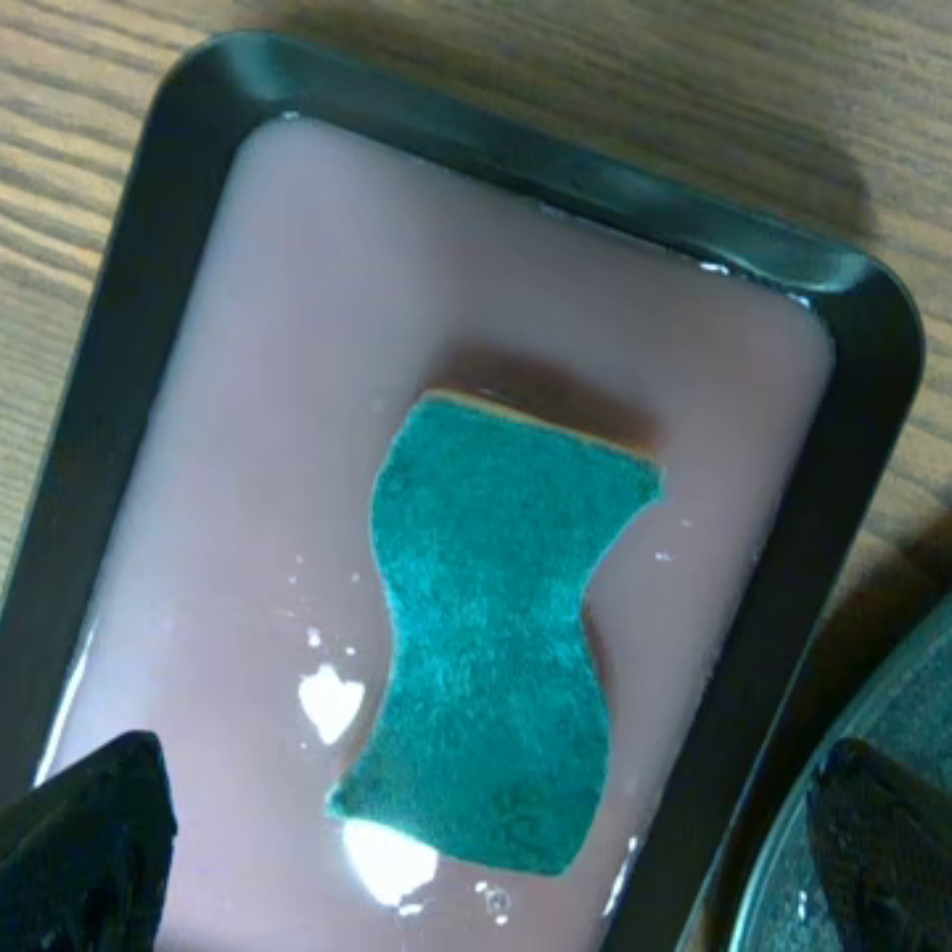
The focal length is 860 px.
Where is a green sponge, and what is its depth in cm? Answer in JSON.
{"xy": [506, 503], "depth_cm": 21.2}
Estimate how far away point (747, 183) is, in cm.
23.2
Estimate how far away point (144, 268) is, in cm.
21.2
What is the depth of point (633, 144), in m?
0.231
